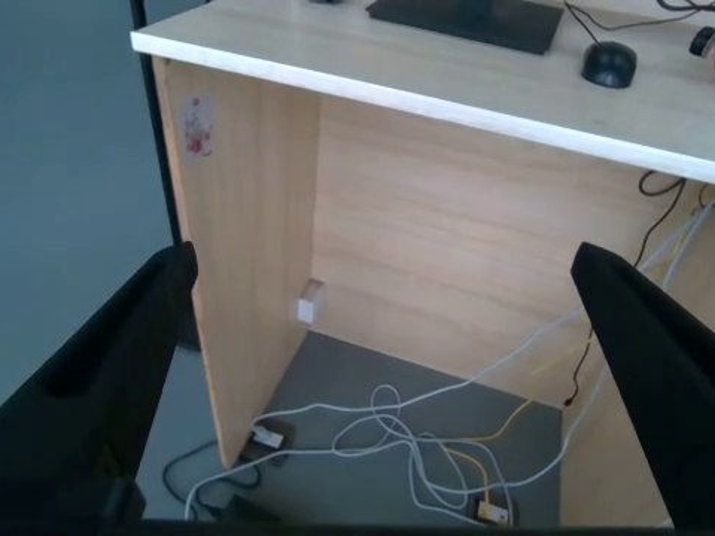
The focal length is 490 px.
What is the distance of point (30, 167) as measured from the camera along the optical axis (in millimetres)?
1857

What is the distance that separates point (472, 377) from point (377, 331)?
0.28 m

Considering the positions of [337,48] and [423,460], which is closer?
[337,48]

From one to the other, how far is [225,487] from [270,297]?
44.5 centimetres

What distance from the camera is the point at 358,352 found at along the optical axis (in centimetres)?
133.3

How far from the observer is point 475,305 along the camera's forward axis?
1.14 meters

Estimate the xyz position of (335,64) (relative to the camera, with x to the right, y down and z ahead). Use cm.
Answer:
(-1.9, -18.3, 44.4)

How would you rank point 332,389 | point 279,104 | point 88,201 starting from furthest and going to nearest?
point 88,201
point 332,389
point 279,104

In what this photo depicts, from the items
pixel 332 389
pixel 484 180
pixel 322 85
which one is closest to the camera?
pixel 322 85

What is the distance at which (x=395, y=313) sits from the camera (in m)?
1.24

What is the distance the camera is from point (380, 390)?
1259mm

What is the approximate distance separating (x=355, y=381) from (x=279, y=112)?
0.74m

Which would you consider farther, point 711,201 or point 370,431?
point 370,431

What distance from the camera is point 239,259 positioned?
0.80m

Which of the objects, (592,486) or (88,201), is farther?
(88,201)

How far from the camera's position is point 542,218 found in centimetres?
95.3

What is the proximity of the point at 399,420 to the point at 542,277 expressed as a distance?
0.49m

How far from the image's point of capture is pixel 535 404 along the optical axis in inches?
49.28

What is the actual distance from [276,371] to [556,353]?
0.67 meters

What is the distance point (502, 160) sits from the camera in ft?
2.97

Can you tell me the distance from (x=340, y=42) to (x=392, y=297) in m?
0.77

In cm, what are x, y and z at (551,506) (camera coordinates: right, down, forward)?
(43.7, 53.7, 108.5)

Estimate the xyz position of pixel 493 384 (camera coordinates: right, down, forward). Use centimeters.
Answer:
(36.1, 31.0, 128.6)
